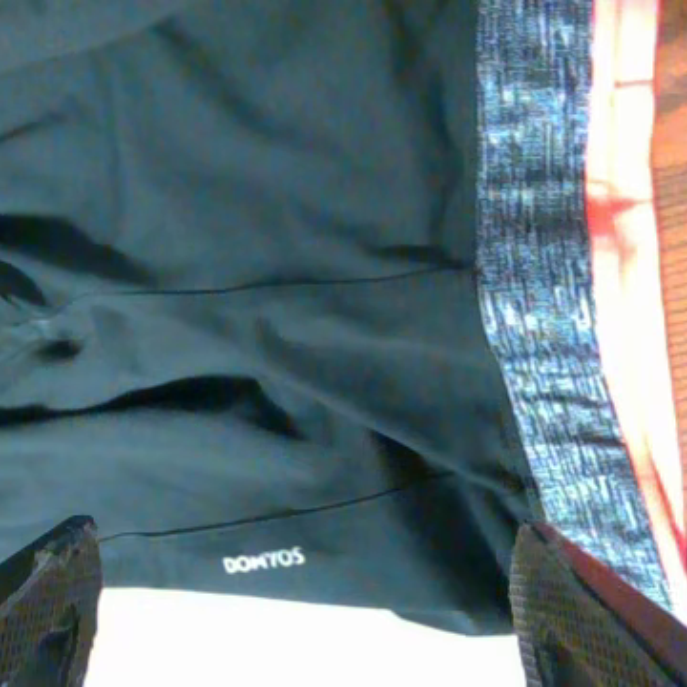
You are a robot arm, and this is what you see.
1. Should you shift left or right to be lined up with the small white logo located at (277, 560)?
left
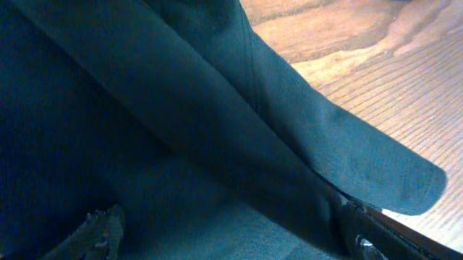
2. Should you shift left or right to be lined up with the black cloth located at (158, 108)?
left
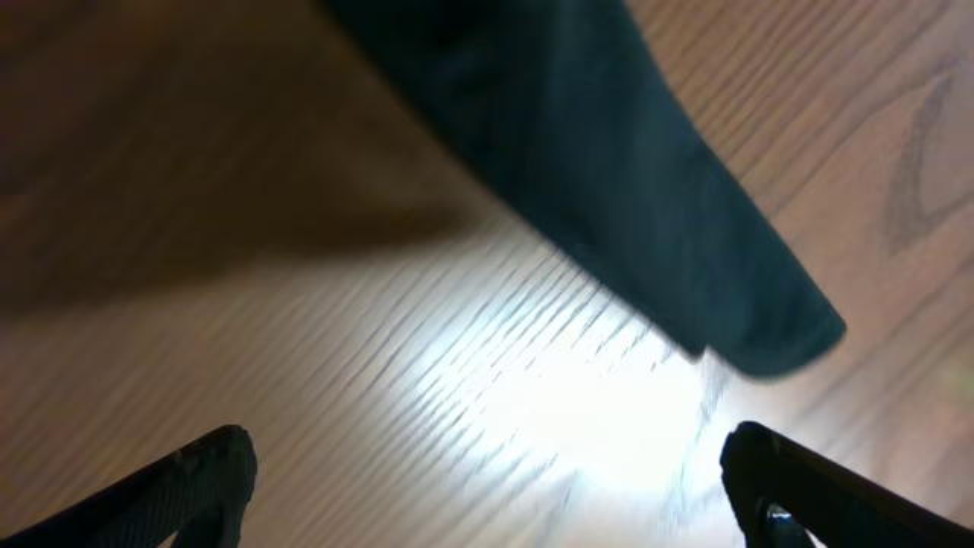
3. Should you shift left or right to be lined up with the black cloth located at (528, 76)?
right
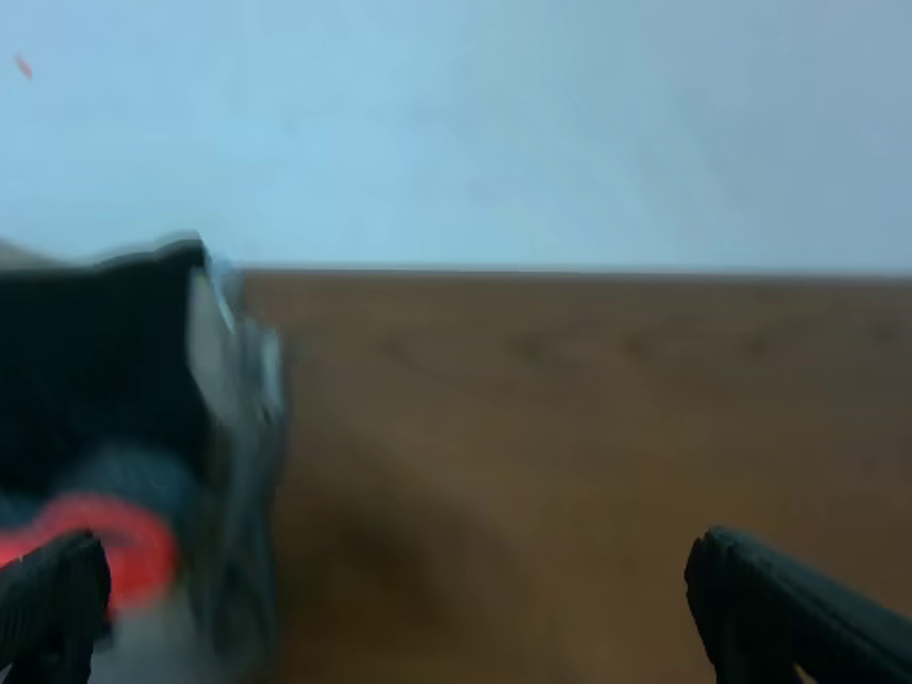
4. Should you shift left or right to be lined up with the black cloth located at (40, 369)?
left
